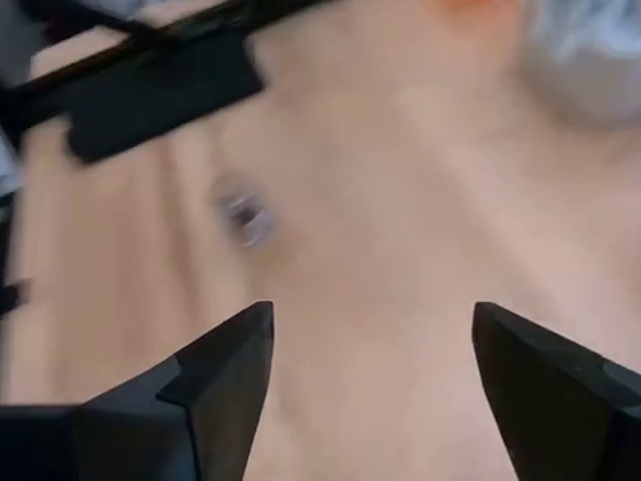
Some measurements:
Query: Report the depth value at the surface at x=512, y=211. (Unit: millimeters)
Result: Approximately 337 millimeters.
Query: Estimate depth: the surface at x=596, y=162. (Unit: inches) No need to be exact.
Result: It's 13 inches away.
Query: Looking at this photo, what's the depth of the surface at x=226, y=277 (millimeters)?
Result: Its depth is about 369 millimeters.
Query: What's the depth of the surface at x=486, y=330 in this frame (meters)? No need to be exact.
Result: Looks like 0.09 meters.
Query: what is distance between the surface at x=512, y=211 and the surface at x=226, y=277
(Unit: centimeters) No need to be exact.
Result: Best guess: 24 centimeters.
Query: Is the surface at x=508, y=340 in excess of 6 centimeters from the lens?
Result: yes
